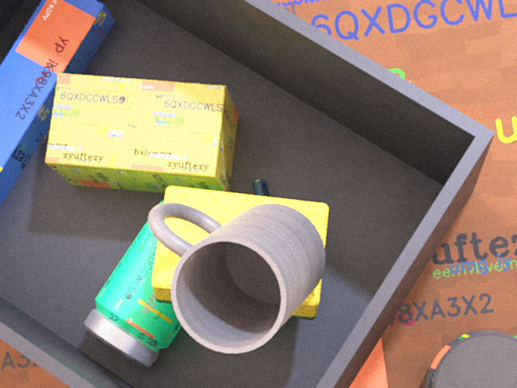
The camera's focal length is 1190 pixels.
Which of the surface at (493, 361) and the surface at (511, 327) is at the front, depth-wise?
the surface at (493, 361)
the depth at the mug @ (236, 276)?
about 75.3 centimetres
How far is the box @ (141, 133) to the mug @ (236, 276)?
about 13.2 centimetres
Need depth of the surface at (314, 377) from the camera.
about 84.6 centimetres
Estimate the camera's range to the box @ (141, 133).
about 81.8 centimetres
distance from the surface at (283, 127) to the surface at (56, 39)?
about 18.1 centimetres
Kindly provide the distance between the surface at (511, 327) and the surface at (434, 167).
about 12.7 centimetres
Can you tell how far the surface at (333, 143) is from the camera?
about 88.0 centimetres
